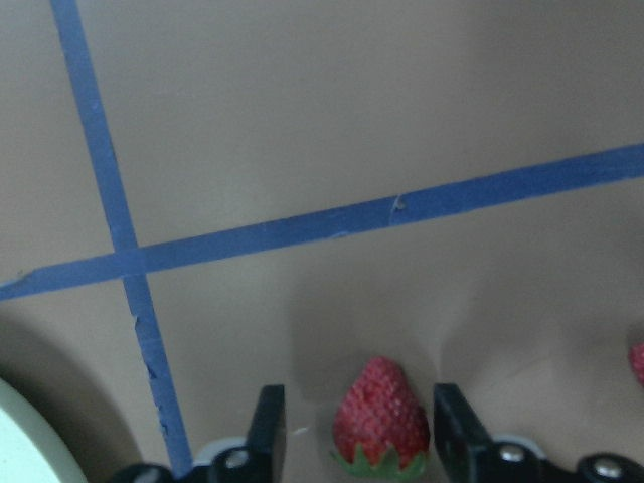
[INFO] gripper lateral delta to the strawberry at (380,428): right by 0.5 cm
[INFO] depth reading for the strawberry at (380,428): 13.9 cm
